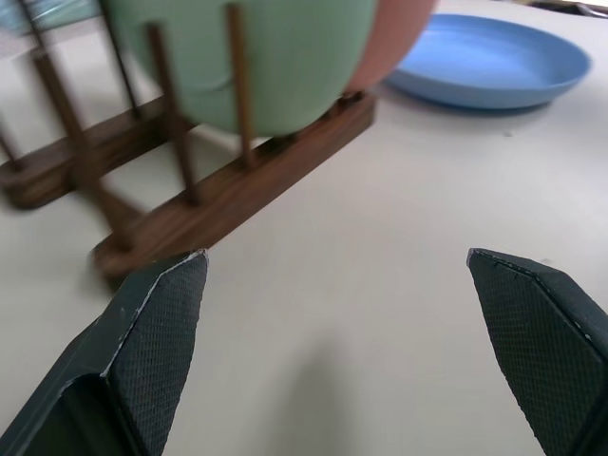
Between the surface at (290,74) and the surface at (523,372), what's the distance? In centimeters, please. Roughly 14.2cm.
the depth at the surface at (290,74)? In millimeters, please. Roughly 165mm.
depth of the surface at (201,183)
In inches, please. Maybe 7.4in.
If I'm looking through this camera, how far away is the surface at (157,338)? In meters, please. 0.071m, roughly.
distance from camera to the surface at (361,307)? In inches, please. Approximately 6.1in.
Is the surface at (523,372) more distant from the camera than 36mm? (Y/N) Y
